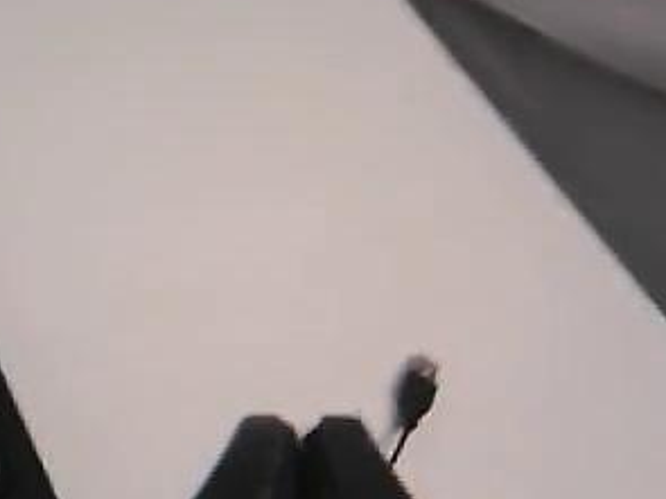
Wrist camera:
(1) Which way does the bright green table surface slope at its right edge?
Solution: The surface isn't green, it's a pale pinkish white, and its right edge runs down toward the right.
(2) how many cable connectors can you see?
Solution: Just one
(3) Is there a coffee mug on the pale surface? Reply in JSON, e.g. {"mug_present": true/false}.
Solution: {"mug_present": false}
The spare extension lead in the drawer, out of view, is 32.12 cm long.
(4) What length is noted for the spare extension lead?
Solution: The spare extension lead is noted as 32.12 cm long.
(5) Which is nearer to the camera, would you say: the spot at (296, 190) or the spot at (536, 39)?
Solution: the spot at (296, 190)
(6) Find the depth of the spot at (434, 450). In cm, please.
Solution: 50.5 centimetres
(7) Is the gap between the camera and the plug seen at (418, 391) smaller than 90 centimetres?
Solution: yep
